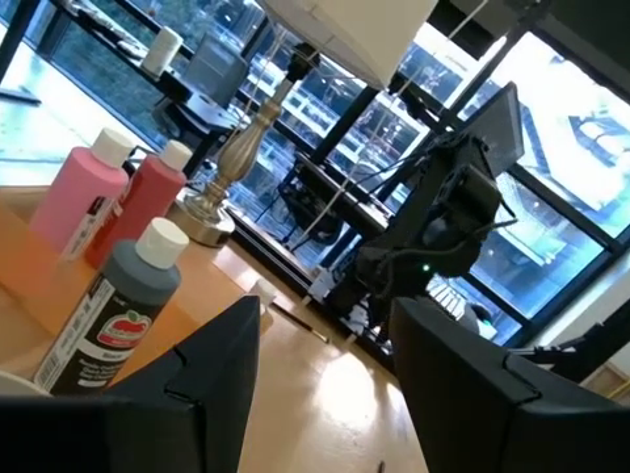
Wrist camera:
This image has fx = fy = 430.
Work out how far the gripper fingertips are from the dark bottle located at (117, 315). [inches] The fingertips are 7.8 inches from the dark bottle located at (117, 315).
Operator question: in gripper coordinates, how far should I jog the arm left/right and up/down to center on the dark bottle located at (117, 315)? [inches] To center the dark bottle located at (117, 315) on the tool axis, the gripper moves 4.6 inches to the left and 3.2 inches down.
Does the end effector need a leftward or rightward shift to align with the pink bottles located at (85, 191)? Hmm, left.
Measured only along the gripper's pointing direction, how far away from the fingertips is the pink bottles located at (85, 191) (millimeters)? 235 millimeters along the approach axis.
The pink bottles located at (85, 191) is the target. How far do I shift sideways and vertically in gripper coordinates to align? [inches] The alignment correction needed for the pink bottles located at (85, 191) in the tool frame is 6.7 inches to the left and 0.9 inches down.
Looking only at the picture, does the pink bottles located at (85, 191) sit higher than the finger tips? Yes.
